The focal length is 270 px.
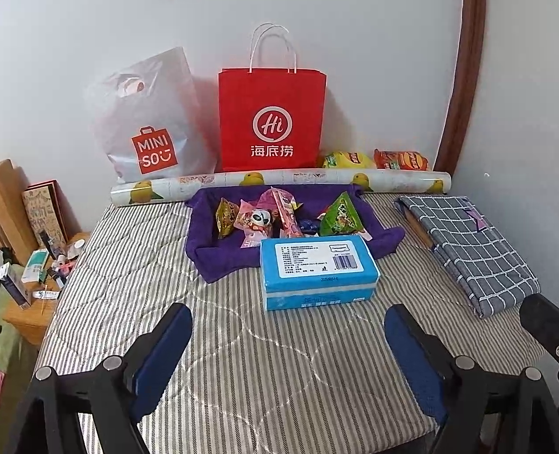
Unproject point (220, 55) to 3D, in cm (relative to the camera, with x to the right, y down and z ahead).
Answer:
(-14.4, -40.9, 54.3)

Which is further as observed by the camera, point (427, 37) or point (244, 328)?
point (427, 37)

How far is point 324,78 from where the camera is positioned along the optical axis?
1.677 feet

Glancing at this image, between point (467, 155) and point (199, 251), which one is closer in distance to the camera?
point (199, 251)

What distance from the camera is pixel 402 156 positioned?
0.718m

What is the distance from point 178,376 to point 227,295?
141 mm

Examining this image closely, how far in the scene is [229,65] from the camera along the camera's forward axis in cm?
56.2

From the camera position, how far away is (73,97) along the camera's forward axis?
1.680 feet

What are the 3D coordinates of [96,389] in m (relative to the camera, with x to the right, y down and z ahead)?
(-0.055, 0.047, 0.055)

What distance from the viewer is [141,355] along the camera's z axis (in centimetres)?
7.2

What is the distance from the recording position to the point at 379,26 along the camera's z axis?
52.8 cm

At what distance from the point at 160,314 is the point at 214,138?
17.23 inches

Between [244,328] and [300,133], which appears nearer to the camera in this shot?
[244,328]

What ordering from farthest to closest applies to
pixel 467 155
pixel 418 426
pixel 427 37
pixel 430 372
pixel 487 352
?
pixel 467 155 → pixel 427 37 → pixel 487 352 → pixel 418 426 → pixel 430 372

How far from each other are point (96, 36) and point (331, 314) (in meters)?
0.805

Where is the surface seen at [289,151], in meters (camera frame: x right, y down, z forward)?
(0.023, -0.174, 0.606)

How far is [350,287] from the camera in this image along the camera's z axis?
13.92 inches

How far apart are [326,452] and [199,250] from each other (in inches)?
12.67

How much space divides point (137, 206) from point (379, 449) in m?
0.630

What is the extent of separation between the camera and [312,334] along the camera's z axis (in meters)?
0.331

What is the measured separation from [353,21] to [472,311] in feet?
2.273

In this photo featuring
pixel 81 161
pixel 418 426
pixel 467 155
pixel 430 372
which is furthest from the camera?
pixel 467 155

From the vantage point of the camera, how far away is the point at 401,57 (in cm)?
58.7
